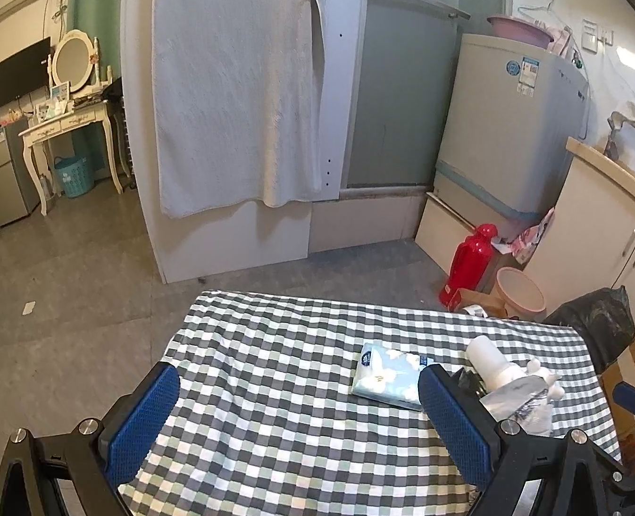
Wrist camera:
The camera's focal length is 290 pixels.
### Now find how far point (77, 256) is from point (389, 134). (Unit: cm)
162.6

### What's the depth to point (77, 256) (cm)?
115.2

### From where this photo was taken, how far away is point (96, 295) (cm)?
96.4

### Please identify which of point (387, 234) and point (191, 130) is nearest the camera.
point (191, 130)

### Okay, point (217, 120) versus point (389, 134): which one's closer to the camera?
point (217, 120)

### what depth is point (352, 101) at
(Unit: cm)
94.4

